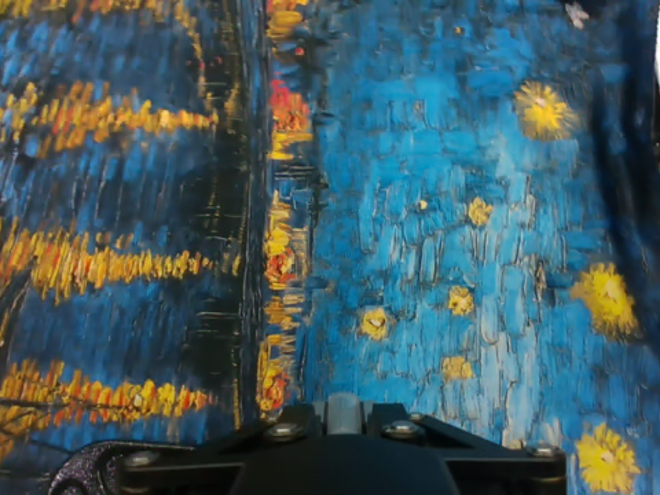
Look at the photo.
Need depth of point x=22, y=217 from the camera. In m, please. Answer: 0.56 metres.
What is the distance between the camera and point x=492, y=81? In m, please. Answer: 0.57 metres.
What distance separates point x=451, y=28 from the camera? In m, please. Answer: 0.59 metres.
Between point x=459, y=44 and point x=492, y=81, how far is it? In m, please. Answer: 0.05 metres.
Estimate the distance from the camera to point x=459, y=44. In m, please. Answer: 0.59 metres.
What's the camera depth reading for point x=385, y=84? In m, please. Answer: 0.58 metres.
Point x=157, y=206 — depth? In m, please. Answer: 0.55 metres.
